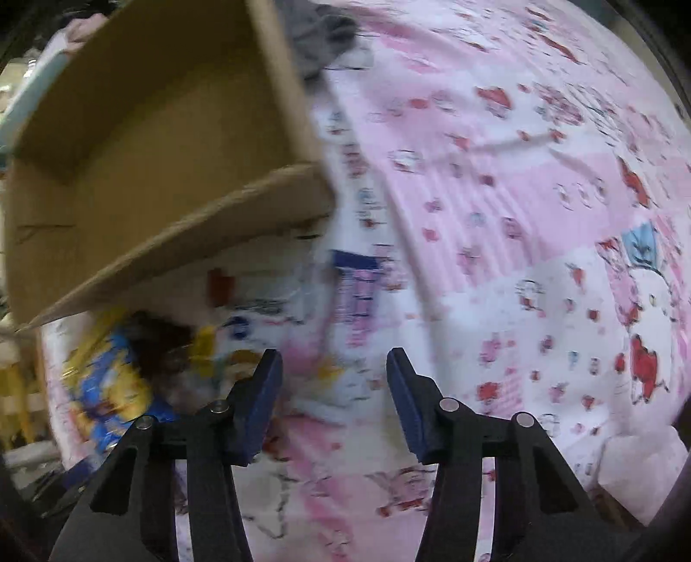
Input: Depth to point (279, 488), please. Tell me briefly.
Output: I'd say 0.129 m.
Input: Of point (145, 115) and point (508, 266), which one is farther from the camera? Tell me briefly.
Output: Point (145, 115) is more distant.
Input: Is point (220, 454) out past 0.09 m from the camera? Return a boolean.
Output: false
